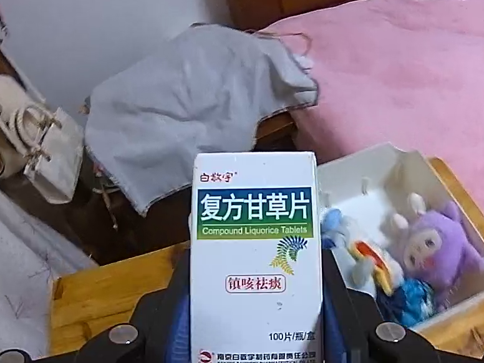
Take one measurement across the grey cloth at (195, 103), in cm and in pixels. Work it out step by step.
Actual size ≈ 53.4 cm
Opposite edges: (98, 165), (287, 46)
Apparent size = √((287 − 98)² + (165 − 46)²) = 223 px
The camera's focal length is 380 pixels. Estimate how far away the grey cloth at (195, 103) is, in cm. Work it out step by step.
Depth = focal length × actual size / apparent size = 380 × 53.4 / 223 = 91.0 cm
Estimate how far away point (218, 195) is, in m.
0.104
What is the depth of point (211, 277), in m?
0.097
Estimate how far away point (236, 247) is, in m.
0.099
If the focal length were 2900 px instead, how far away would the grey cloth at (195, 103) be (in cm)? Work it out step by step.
Depth = focal length × actual size / apparent size = 2900 × 53.4 / 223 = 694.4 cm
